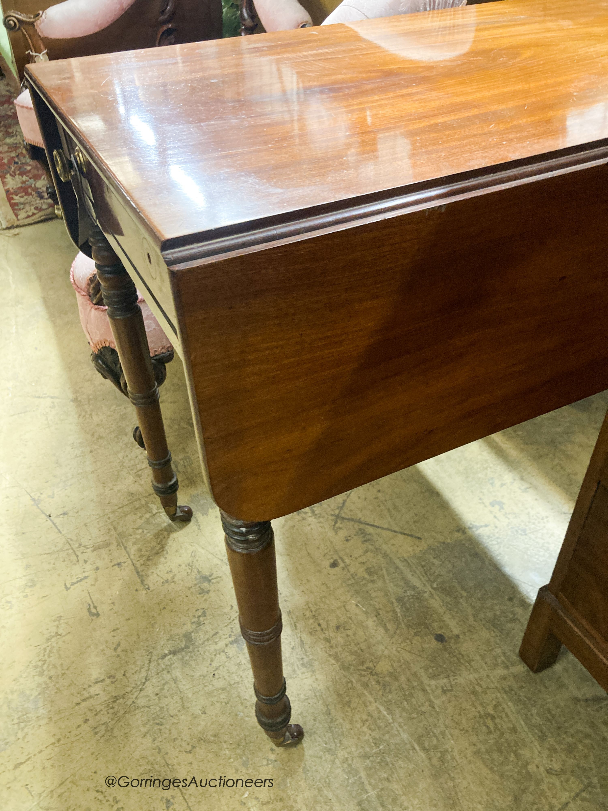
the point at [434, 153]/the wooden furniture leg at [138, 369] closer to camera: the point at [434, 153]
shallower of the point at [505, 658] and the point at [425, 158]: the point at [425, 158]
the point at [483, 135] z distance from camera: 1.196 metres
